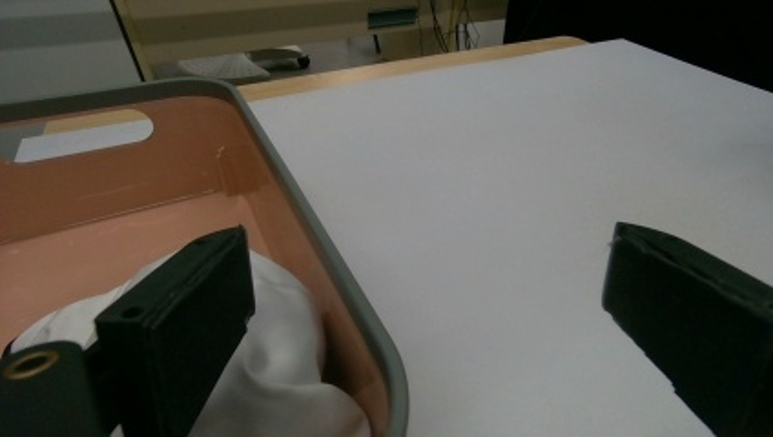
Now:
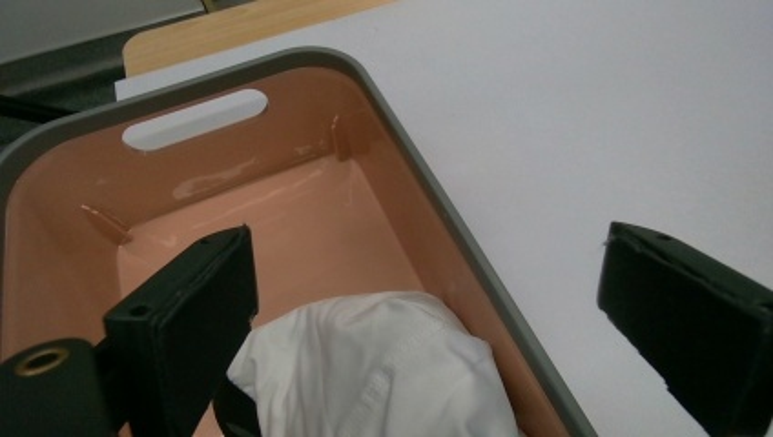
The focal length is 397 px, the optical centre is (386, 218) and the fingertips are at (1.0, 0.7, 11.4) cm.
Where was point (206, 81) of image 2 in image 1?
[88, 94]
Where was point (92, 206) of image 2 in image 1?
out of view
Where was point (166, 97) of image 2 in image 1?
[47, 104]
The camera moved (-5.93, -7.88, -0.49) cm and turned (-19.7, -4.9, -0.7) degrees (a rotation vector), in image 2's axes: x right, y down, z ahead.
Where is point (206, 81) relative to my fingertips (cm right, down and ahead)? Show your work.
Match in image 1: (88, 94)
Lens distortion: small
With the camera's turn undone = (88, 94) rotated by (19.7, 4.9, 0.7) degrees = (92, -71)
Shift in y = -71 - 81 = -152 px
Pixels from centre = -71 - 218 = -289 px
Depth = (focal length · move down - pixels from centre · move ahead) / shift = (397 · (-7.88) - (-289) · (-0.49)) / (-152) = (-3128.36 - 141.61) / (-152) = -3269.97 / (-152) = 21.5 cm
Right of the camera = (x - centre x) · depth / focal length = (206 - 386) · 21.5 / 397 = -9.7 cm
Down from the camera = (y - centre y) · depth / focal length = (81 - 218) · 21.5 / 397 = -7.4 cm
From the fingertips = (right, down, depth) - fingertips = (-9.7, -7.4, 21.5) - (1.0, 0.7, 11.4) = (-10.7, -8.1, 10.1) cm
Would closing now pinch that exact spot? no
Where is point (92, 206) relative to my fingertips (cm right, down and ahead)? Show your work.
Match in image 1: out of view, so can't triangulate
Depth by eye ≈ 23.7 cm
Right of the camera ≈ -17.8 cm
Down from the camera ≈ -0.7 cm
From the fingertips = (right, down, depth) - fingertips = (-17.8, -0.7, 23.7) - (1.0, 0.7, 11.4) = (-18.8, -1.4, 12.3) cm
Would closing now pinch that exact spot? no
